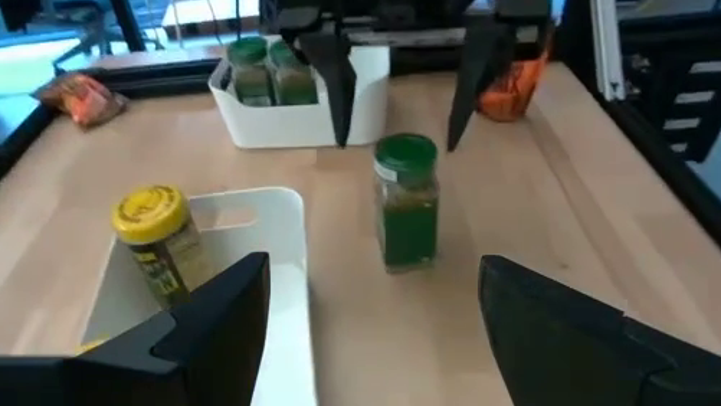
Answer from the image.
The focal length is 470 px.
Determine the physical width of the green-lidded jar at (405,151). About 4.3 centimeters
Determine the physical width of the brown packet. About 6.1 centimeters
